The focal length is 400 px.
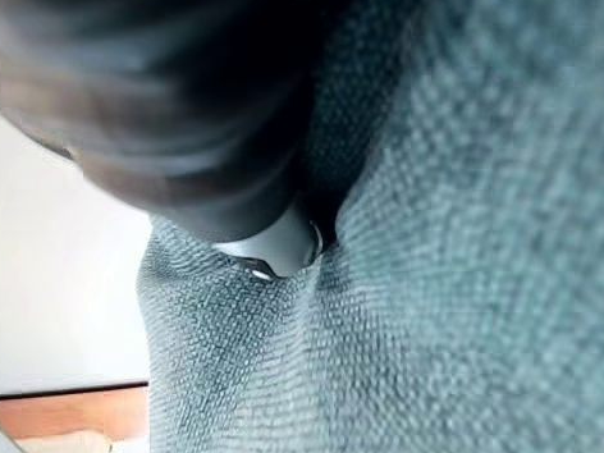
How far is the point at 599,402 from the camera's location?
0.061 metres

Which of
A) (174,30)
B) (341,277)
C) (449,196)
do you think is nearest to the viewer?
(174,30)

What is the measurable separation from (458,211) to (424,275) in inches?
0.66

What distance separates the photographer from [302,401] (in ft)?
0.294

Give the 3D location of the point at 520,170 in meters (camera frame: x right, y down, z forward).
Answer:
(0.036, -0.009, 0.065)

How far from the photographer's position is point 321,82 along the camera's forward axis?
73 mm

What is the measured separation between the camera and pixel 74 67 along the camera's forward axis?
0.184 feet

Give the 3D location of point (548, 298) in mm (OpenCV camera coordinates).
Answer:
(40, 12, 65)

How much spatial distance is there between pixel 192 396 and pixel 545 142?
10.4cm

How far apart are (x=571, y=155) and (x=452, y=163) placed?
17 millimetres

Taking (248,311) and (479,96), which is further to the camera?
(248,311)

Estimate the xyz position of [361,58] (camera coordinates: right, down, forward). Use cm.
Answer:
(1.0, -2.8, 6.8)

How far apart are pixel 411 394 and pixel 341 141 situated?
52 millimetres

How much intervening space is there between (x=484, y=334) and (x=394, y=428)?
0.084ft

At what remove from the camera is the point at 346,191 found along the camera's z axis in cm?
8.8

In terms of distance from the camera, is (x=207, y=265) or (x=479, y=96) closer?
(x=479, y=96)

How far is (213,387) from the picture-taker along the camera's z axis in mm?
109

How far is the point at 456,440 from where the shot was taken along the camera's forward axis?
0.070 meters

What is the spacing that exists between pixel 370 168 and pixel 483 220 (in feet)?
0.074

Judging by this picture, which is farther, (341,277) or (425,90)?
(341,277)

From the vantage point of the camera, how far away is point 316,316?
95 millimetres

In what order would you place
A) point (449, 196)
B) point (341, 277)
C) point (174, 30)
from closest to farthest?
point (174, 30), point (449, 196), point (341, 277)

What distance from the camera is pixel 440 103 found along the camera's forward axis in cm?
6.5
